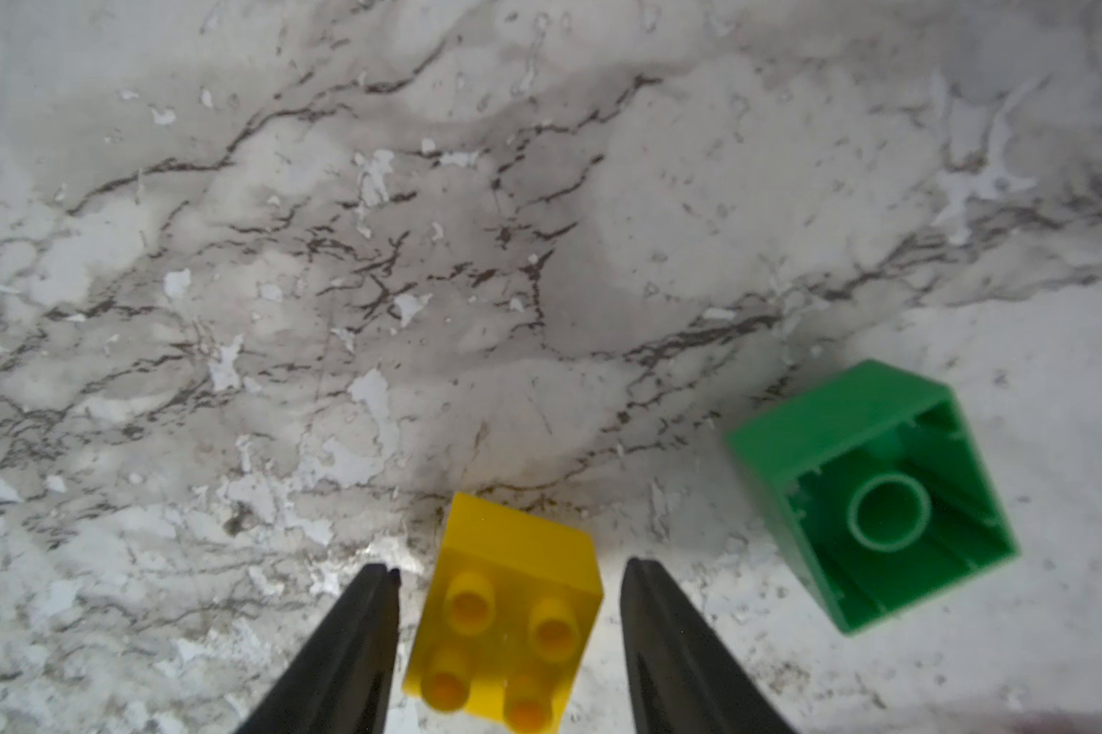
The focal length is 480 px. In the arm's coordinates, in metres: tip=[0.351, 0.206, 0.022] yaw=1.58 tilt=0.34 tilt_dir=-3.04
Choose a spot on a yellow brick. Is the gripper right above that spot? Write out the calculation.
Yellow brick: pixel (505, 632)
Where the gripper would land: (500, 595)
Gap right in the image ≈ 0.001 m
Gap up in the image ≈ -0.004 m
Image right, in the arm's axes = (cos(yaw), sin(yaw)) = (cos(1.58), sin(1.58)) = (-0.009, 1.000)
Image up, in the arm's axes = (-sin(yaw), cos(yaw)) = (-1.000, -0.009)
Move = gap right × image right + gap up × image up = 0.001 × (-0.009, 1.000) + (-0.004) × (-1.000, -0.009) = (0.004, 0.001) m
Target = tip + move = (0.351, 0.206) + (0.004, 0.001) = (0.355, 0.207) m
Length of the move = √(0.004² + 0.001²) = 0.004 m
Lined up (within 0.02 m)? 0.004 < 0.02, so yes
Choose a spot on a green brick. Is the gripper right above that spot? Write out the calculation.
Green brick: pixel (871, 498)
Where the gripper would land: (500, 595)
Gap right in the image ≈ 0.068 m
Gap up in the image ≈ 0.021 m
Image right, in the arm's axes = (cos(yaw), sin(yaw)) = (cos(1.58), sin(1.58)) = (-0.009, 1.000)
Image up, in the arm's axes = (-sin(yaw), cos(yaw)) = (-1.000, -0.009)
Move = gap right × image right + gap up × image up = 0.068 × (-0.009, 1.000) + 0.021 × (-1.000, -0.009) = (-0.022, 0.068) m
Target = tip + move = (0.351, 0.206) + (-0.022, 0.068) = (0.329, 0.274) m
Length of the move = √((-0.022)² + 0.068²) = 0.071 m
Lined up (within 0.02 m)? 0.071 ≥ 0.02, so no
